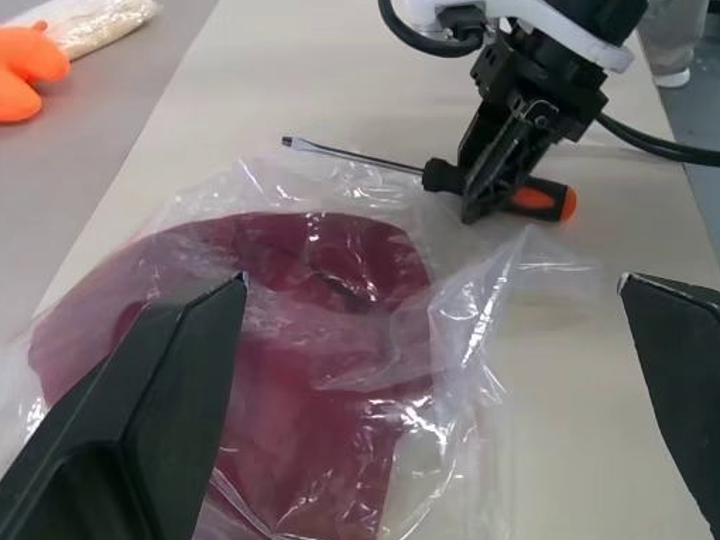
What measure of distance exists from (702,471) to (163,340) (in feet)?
0.245

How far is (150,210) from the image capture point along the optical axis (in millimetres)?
335

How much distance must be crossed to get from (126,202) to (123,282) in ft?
0.427

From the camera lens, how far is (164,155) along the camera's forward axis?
0.368m

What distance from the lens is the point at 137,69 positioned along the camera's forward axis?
443 mm

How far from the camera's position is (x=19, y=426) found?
0.787 feet

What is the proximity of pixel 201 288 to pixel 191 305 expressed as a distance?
0.033ft

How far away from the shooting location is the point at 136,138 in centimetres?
38.4

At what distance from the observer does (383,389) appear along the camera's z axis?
220mm

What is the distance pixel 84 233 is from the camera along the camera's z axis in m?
0.330

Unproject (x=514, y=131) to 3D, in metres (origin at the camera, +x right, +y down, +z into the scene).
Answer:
(0.072, -0.065, 0.255)

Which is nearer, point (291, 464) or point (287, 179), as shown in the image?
point (291, 464)

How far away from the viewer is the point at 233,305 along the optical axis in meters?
0.093

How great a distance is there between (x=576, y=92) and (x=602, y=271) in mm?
92

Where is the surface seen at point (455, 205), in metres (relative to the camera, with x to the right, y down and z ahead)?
(0.054, -0.037, 0.313)

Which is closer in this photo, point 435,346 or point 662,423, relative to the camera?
point 662,423

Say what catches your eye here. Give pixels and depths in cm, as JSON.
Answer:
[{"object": "screwdriver", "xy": [537, 198], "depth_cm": 28.4}]

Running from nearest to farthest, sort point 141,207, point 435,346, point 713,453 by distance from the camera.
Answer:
1. point 713,453
2. point 435,346
3. point 141,207
